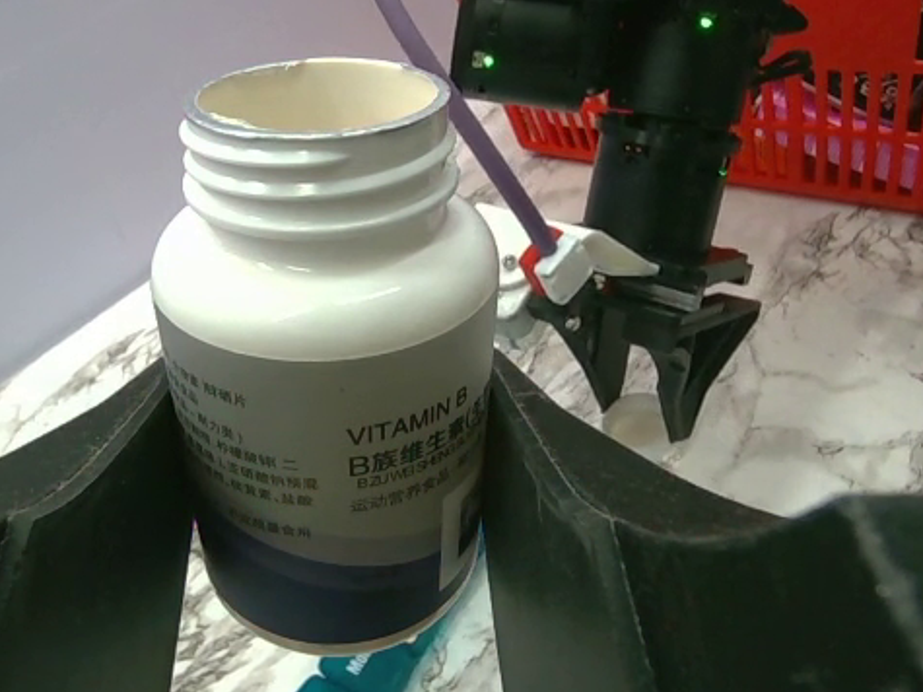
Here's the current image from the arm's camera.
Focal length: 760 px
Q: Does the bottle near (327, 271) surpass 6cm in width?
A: no
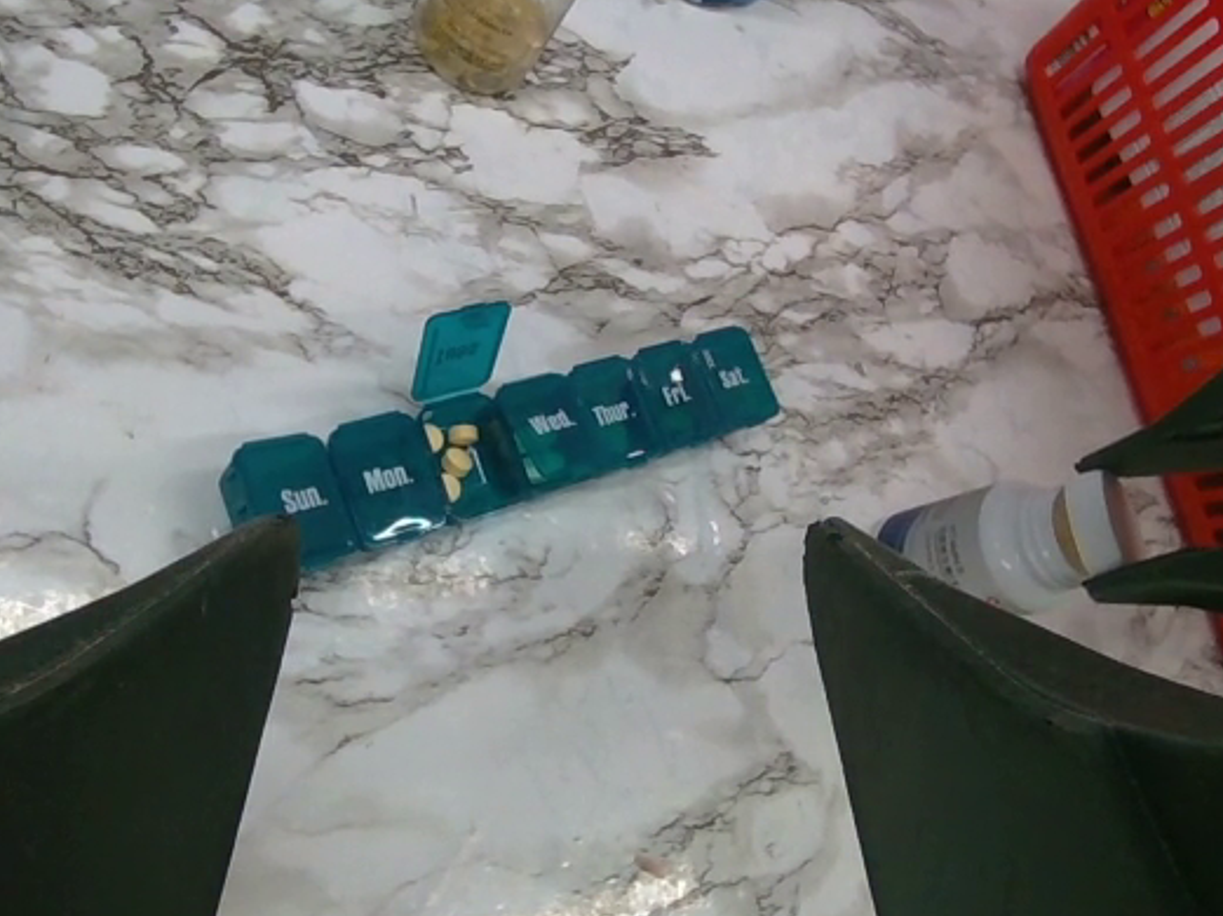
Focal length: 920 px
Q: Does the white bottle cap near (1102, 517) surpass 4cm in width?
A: no
